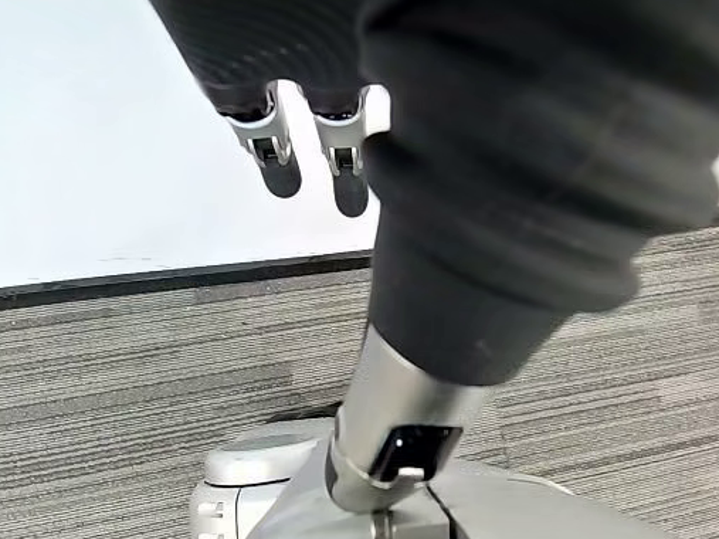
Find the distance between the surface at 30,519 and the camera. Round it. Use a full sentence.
Along the camera's viewing axis, the surface at 30,519 is 0.49 m out.
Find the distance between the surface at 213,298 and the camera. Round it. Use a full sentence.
Along the camera's viewing axis, the surface at 213,298 is 0.57 m out.
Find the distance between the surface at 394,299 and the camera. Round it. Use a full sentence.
Along the camera's viewing axis, the surface at 394,299 is 0.07 m out.
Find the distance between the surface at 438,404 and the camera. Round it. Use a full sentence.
Along the camera's viewing axis, the surface at 438,404 is 0.07 m out.
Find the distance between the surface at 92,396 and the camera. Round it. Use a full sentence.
Along the camera's viewing axis, the surface at 92,396 is 0.53 m out.
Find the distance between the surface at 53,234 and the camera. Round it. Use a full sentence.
Along the camera's viewing axis, the surface at 53,234 is 0.50 m out.
